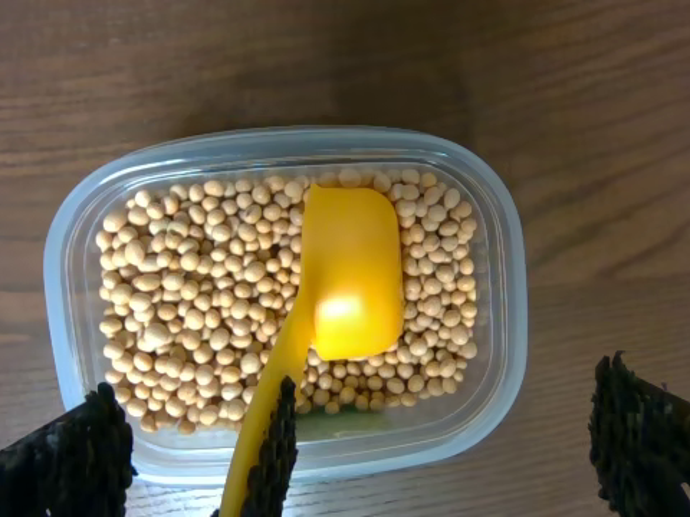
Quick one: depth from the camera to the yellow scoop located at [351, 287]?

0.150 m

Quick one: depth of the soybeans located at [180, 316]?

0.164 m

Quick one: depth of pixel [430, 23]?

0.215 m

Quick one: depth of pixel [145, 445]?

0.165 m

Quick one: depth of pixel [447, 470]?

0.240 m

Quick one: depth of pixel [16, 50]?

0.207 m

